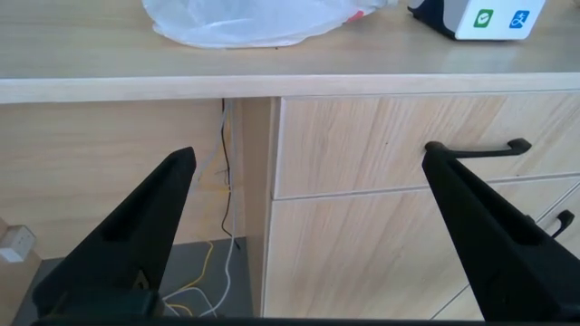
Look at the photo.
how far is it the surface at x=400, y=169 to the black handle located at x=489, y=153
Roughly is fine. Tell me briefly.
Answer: Estimated: 100 mm.
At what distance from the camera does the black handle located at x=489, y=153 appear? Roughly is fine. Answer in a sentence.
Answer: The camera is 336 mm from the black handle located at x=489, y=153.
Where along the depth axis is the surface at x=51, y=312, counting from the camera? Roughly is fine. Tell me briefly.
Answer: 62 mm, roughly.
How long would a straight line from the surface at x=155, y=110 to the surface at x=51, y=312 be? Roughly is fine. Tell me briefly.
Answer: Approximately 791 mm.
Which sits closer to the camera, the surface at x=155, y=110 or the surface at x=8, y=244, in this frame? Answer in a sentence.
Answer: That would be the surface at x=155, y=110.
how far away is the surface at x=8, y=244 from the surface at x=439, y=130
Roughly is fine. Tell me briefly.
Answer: Roughly 1230 mm.
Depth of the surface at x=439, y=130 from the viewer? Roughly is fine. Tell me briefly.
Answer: 320 mm or so.
